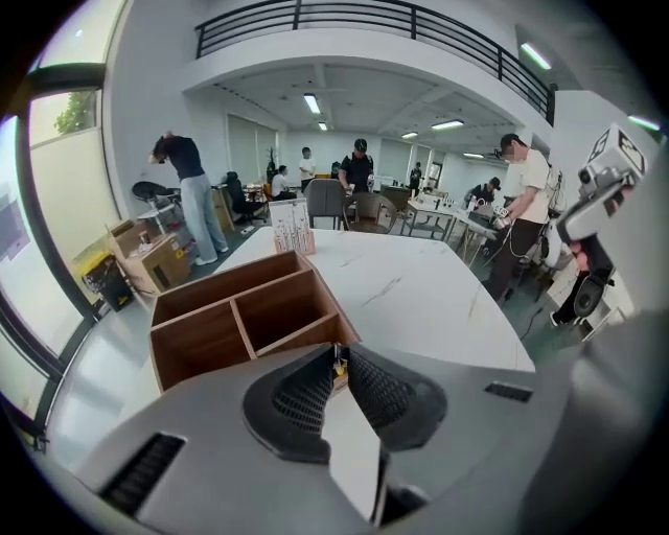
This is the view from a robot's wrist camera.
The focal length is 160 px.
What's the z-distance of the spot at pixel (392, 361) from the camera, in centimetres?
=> 6.8 cm.
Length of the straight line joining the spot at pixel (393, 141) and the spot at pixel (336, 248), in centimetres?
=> About 675.8 cm, straight-line.
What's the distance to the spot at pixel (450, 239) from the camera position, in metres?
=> The depth is 2.768 m.
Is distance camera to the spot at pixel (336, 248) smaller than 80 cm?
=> yes
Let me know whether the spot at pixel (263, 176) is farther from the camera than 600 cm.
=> no
